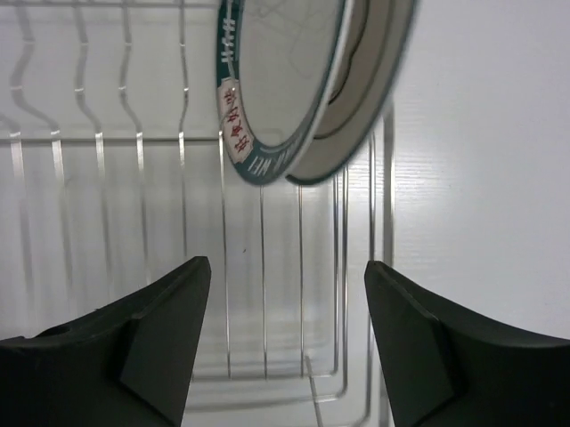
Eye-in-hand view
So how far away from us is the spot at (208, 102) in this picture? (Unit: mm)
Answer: It's roughly 284 millimetres from the lens.
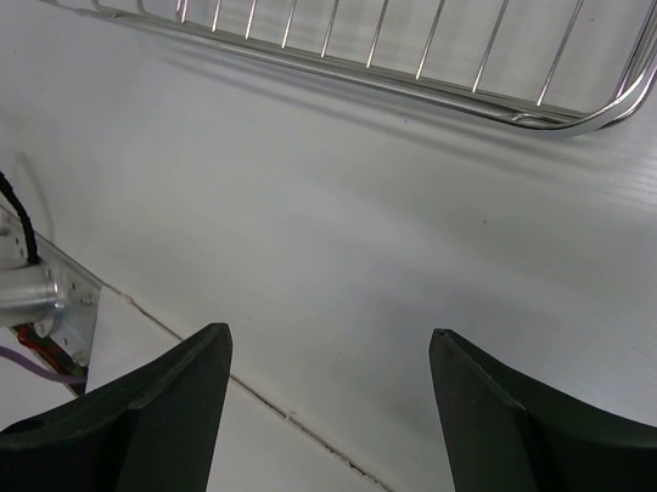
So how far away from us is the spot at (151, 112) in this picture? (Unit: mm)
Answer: It's roughly 388 millimetres from the lens.
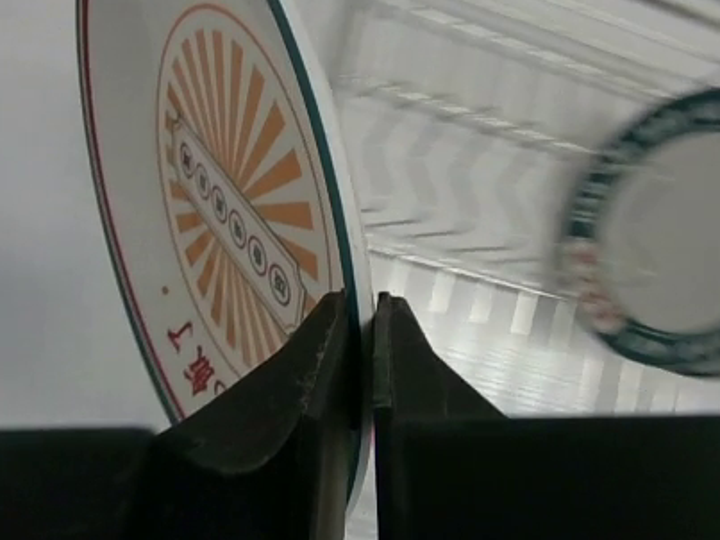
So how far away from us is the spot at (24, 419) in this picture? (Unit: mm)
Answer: It's roughly 430 millimetres from the lens.
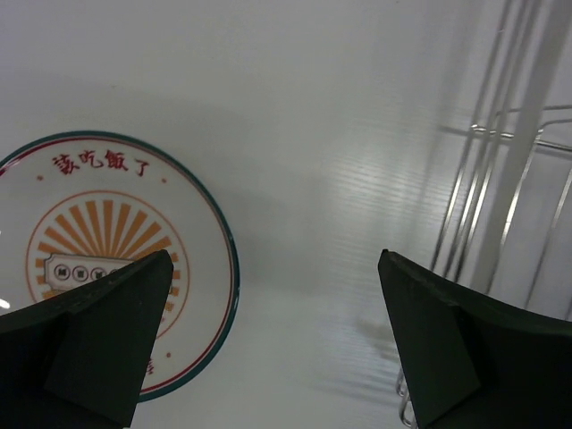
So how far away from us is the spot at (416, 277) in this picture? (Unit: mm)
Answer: It's roughly 107 millimetres from the lens.
